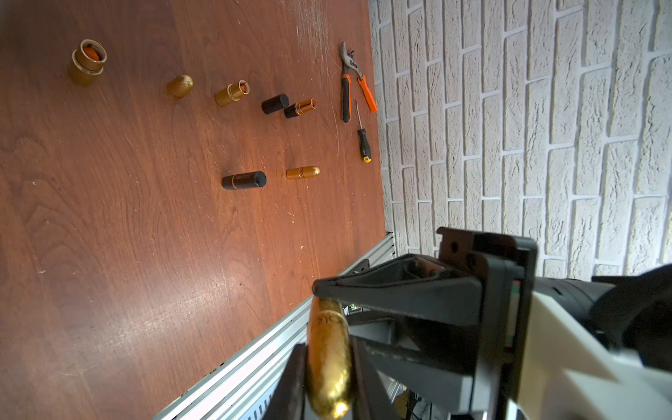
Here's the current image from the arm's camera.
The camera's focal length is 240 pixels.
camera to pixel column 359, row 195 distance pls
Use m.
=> Approximately 0.675 meters.
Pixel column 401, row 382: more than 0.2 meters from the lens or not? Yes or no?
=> No
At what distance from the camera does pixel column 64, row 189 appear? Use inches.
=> Depth: 8.9 inches.
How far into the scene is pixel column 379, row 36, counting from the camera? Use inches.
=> The depth is 29.5 inches.
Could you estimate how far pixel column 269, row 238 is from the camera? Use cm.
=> Around 42.0 centimeters.
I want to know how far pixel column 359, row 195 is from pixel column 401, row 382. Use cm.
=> Approximately 56.9 centimeters.
